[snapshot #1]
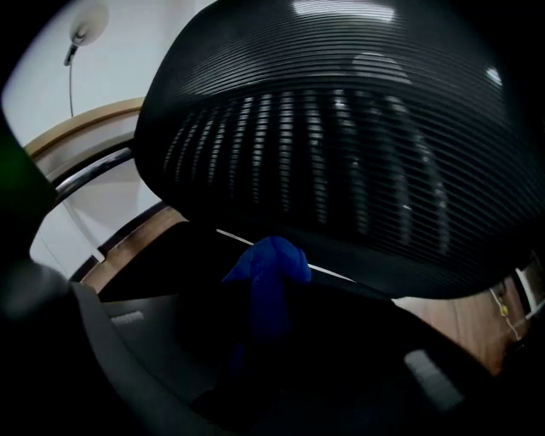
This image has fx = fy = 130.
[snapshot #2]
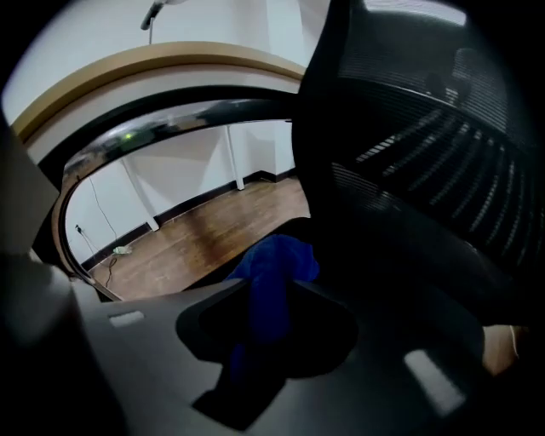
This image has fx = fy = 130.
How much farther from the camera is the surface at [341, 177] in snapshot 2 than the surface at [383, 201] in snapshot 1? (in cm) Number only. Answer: 8.0
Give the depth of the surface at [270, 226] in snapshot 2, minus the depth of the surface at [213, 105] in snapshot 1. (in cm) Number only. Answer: 81.5
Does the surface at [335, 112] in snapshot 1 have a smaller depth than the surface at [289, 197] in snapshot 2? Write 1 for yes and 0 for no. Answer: 1
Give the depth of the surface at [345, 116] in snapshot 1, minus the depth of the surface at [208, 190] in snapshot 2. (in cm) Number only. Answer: -112.2
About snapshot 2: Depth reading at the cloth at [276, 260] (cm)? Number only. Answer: 10.3
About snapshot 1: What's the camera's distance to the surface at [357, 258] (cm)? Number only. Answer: 10.7
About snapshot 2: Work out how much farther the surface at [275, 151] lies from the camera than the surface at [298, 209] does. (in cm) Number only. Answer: 18.6
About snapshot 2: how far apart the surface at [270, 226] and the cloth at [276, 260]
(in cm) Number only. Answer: 81.0
